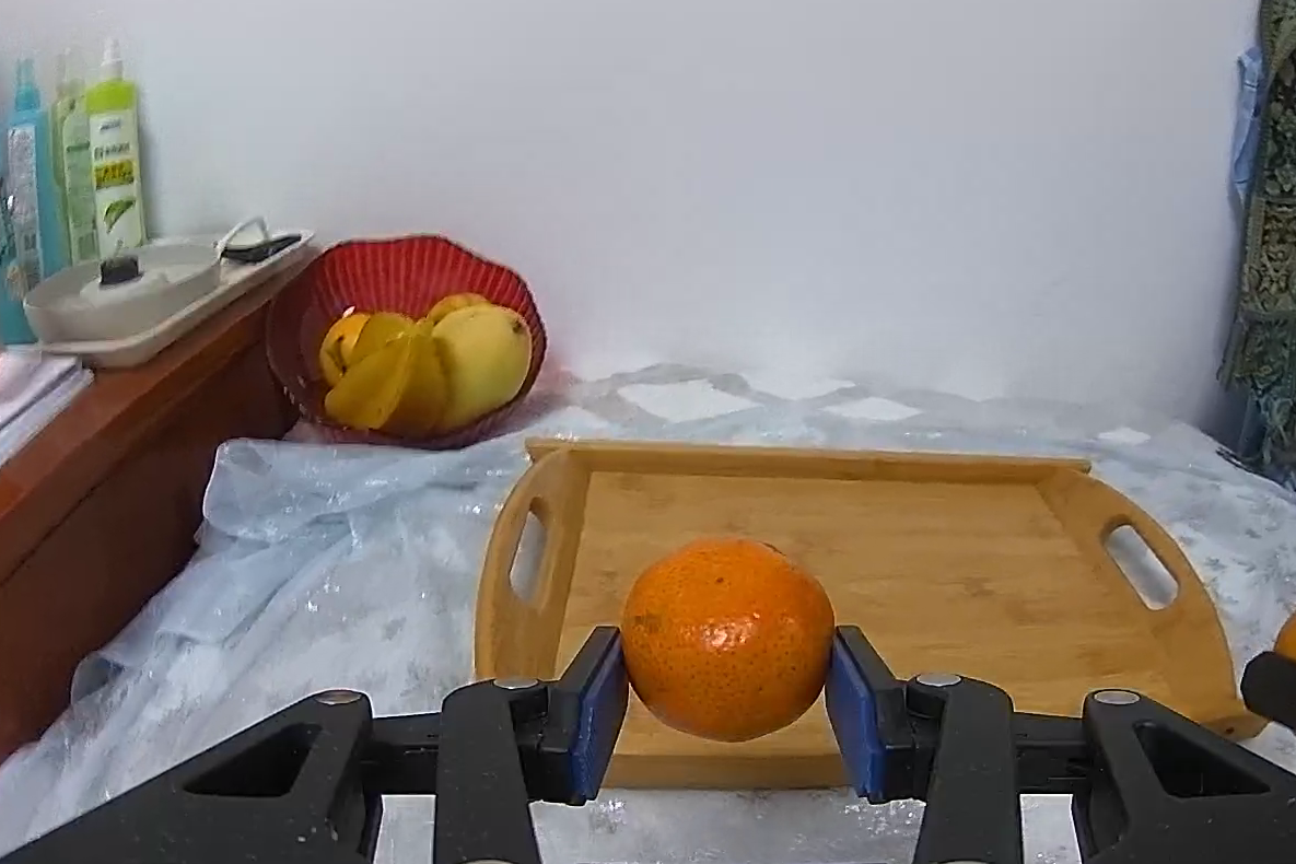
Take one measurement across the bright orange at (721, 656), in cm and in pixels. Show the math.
Real size ≈ 3.6 cm
Endpoints: (705, 738), (745, 539)
Size in pixels = √((745 − 705)² + (738 − 539)²) = 203 px
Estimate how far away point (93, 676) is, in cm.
32.7
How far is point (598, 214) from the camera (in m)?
0.70
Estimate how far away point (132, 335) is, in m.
0.43
